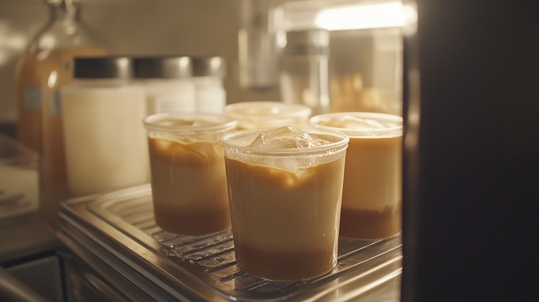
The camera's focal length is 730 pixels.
Q1. Depth check: which is nearer the camera, the glass jar with metal lid near (104,127) or the cup rim near (284,150)?
A) the cup rim
B) the glass jar with metal lid
A1. A) the cup rim

Q2. Need depth of the point at (437,151) from the camera.
A) 27.3 cm
B) 132.1 cm
C) 46.2 cm
D) 78.2 cm
A2. C) 46.2 cm

Q3. How far from the camera would you say the silver screw lid near (103,67) is?
A) 37.0 cm
B) 52.2 cm
C) 73.7 cm
A3. C) 73.7 cm

